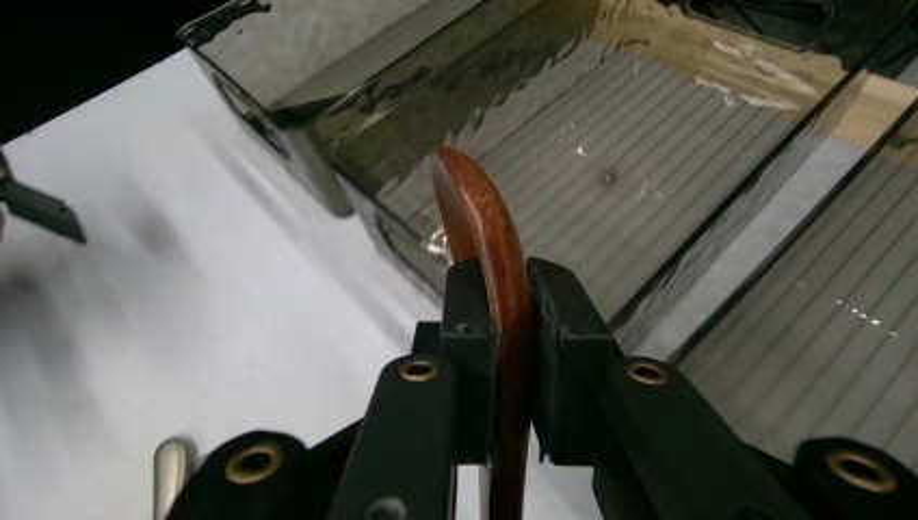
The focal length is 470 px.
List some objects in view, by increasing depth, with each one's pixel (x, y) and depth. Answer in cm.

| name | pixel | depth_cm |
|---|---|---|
| transparent gray plastic bin | [821, 341] | 21.2 |
| transparent gray plastic bin | [626, 144] | 29.7 |
| transparent gray plastic bin | [276, 66] | 37.0 |

